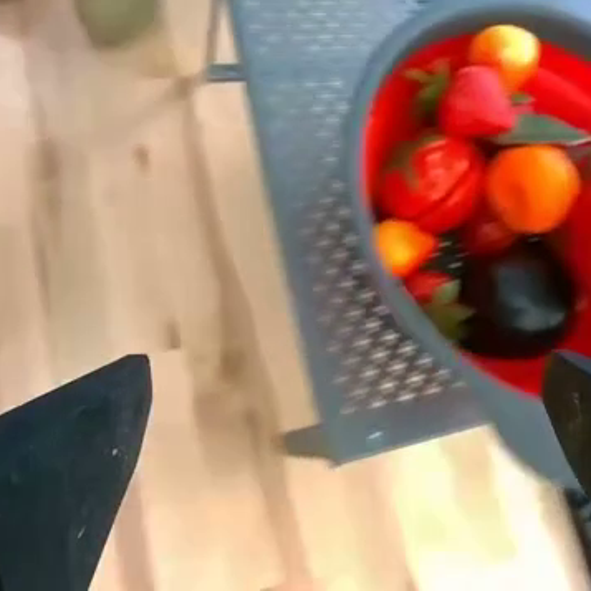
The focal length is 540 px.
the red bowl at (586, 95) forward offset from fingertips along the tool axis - 20.7 cm
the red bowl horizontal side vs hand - right
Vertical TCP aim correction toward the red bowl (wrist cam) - up
